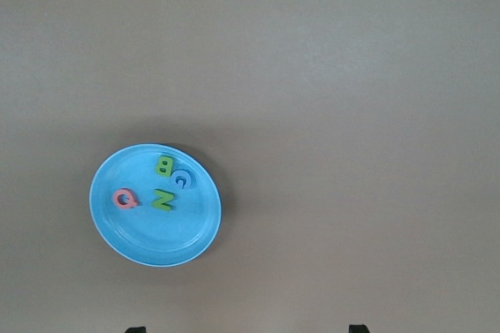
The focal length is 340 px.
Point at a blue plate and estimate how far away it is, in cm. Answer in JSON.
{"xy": [154, 228], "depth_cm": 55.0}
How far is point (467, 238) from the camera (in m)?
0.57
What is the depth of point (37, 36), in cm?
46.0
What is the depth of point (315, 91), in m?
0.49
